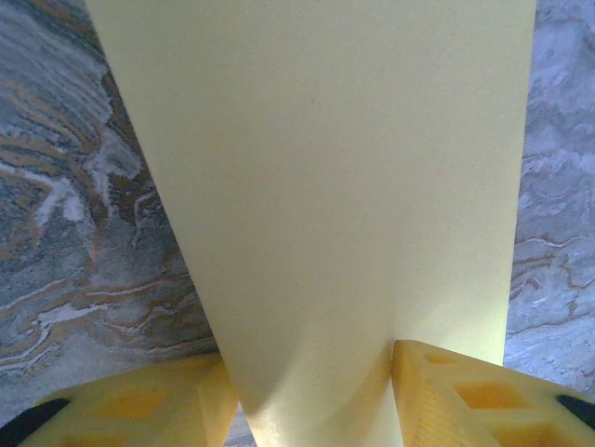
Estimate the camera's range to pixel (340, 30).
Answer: 6.6 cm
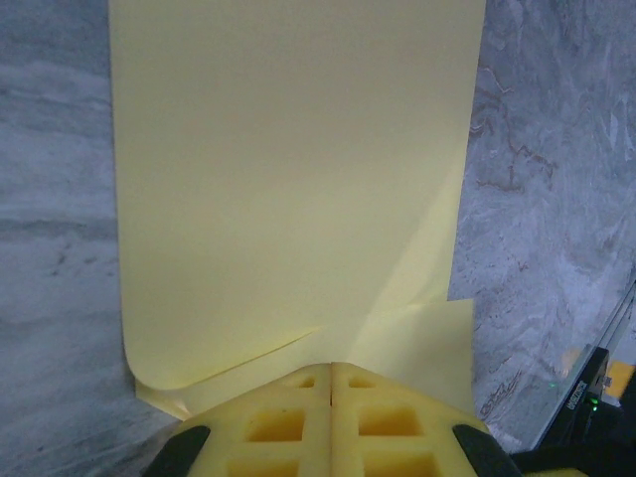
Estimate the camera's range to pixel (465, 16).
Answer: 11.2 cm
